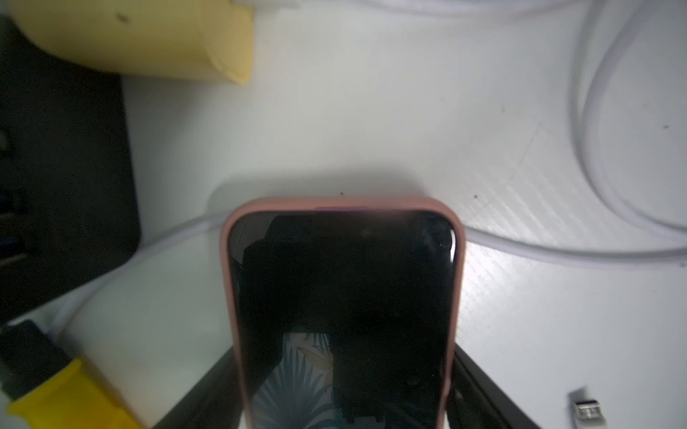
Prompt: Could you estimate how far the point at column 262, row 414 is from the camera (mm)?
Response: 83 millimeters

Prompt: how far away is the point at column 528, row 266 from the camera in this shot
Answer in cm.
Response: 8.7 centimeters

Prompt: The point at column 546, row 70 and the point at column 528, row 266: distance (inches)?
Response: 2.4 inches

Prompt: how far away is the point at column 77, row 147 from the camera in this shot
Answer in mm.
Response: 64 millimeters

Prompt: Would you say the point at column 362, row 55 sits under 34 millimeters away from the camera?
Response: no

